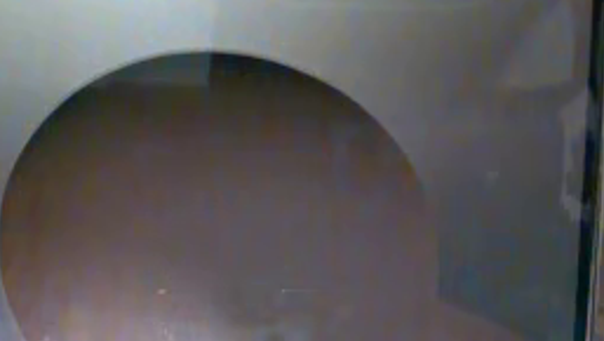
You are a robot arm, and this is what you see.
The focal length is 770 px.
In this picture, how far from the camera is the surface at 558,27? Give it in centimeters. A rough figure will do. about 8 centimeters
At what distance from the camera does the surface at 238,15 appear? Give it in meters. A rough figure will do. about 0.07 meters
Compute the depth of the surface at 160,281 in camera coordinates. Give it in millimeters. about 83 millimeters
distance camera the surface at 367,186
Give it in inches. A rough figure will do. about 3 inches
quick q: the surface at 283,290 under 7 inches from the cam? yes
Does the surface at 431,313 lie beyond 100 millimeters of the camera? no
